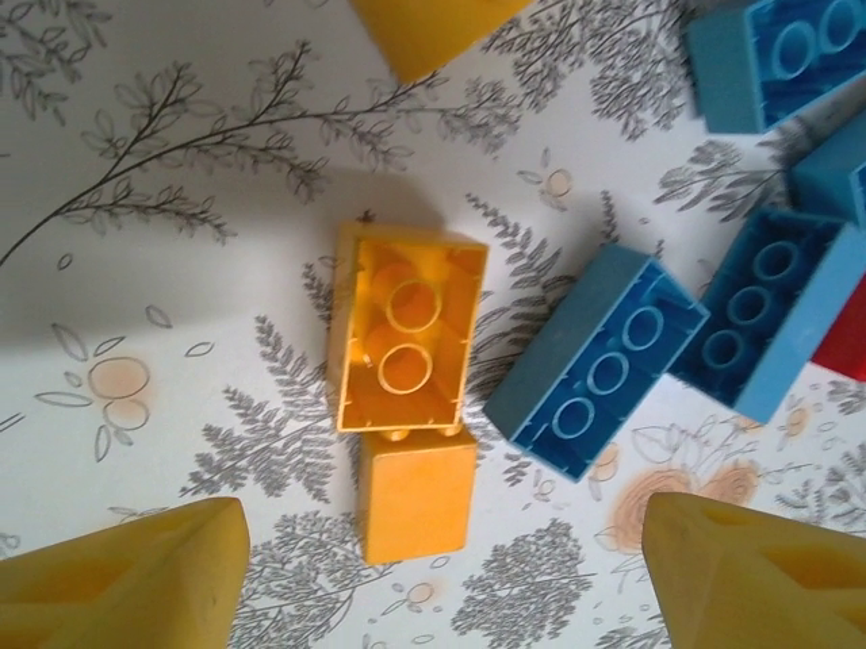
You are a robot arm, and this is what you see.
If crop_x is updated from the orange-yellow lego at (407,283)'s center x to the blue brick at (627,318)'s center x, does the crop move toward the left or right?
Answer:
Right
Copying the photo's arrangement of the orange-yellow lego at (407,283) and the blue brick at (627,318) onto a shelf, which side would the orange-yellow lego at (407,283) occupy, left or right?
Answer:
Left
